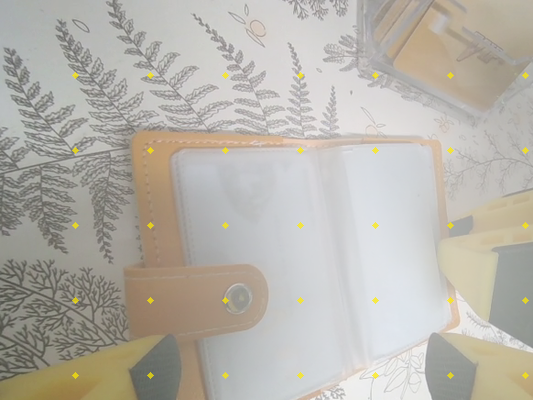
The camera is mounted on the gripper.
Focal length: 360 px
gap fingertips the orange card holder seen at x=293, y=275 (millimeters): 45
